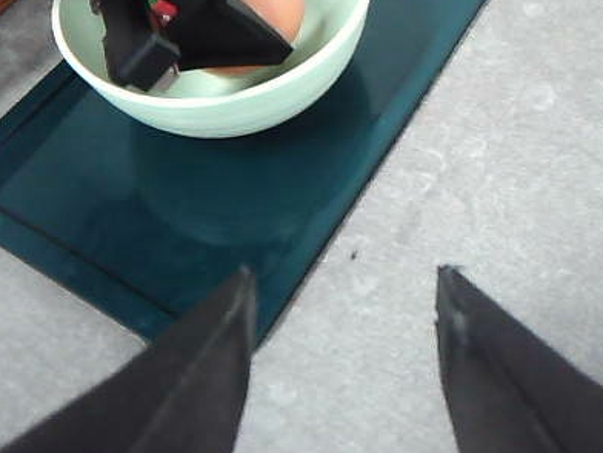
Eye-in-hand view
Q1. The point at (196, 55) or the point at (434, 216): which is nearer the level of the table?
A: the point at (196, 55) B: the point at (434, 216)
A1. B

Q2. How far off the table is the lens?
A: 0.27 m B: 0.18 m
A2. A

